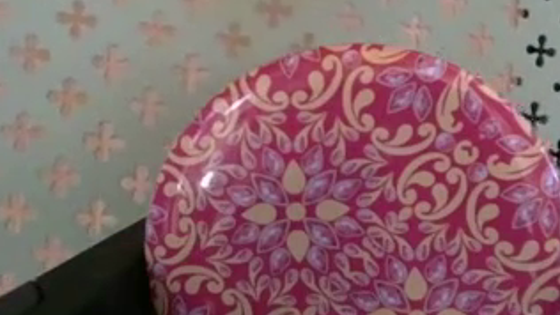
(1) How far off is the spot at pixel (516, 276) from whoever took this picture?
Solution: roughly 7.5 centimetres
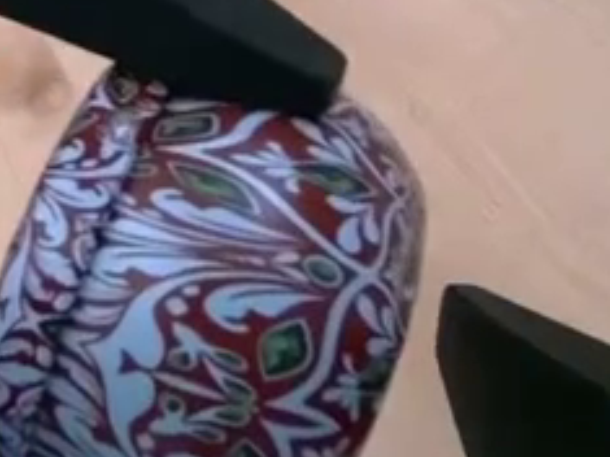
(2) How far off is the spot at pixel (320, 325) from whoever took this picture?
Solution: roughly 8.5 centimetres
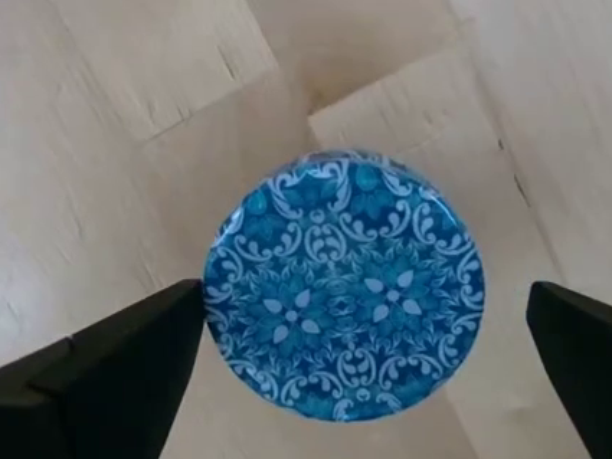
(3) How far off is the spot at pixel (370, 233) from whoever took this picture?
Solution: roughly 9.8 centimetres
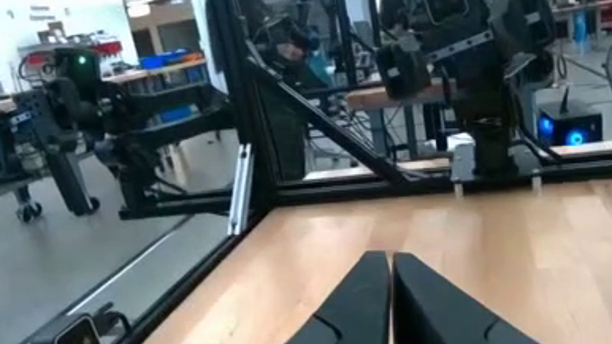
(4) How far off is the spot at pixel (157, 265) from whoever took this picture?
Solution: roughly 71.8 centimetres
